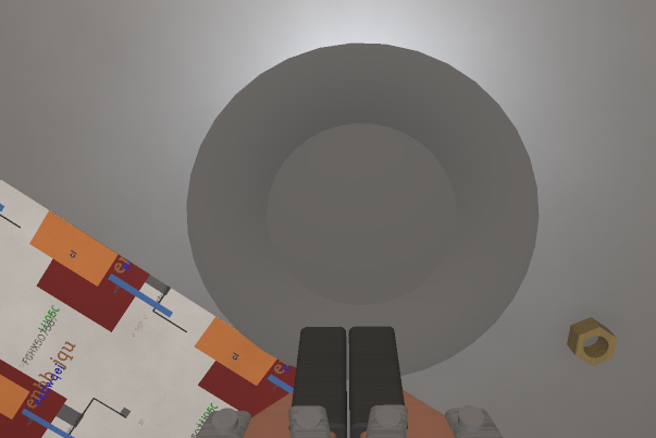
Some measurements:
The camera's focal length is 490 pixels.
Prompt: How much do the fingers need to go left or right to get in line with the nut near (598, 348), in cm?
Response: 13.0 cm right.

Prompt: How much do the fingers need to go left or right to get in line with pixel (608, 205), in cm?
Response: 12.9 cm right.

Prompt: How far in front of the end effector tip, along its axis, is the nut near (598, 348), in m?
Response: 0.106 m.

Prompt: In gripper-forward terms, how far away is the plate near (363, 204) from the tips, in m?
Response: 0.123 m.

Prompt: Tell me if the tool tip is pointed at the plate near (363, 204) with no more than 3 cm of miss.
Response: Yes.

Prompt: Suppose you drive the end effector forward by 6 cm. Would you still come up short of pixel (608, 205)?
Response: Yes.

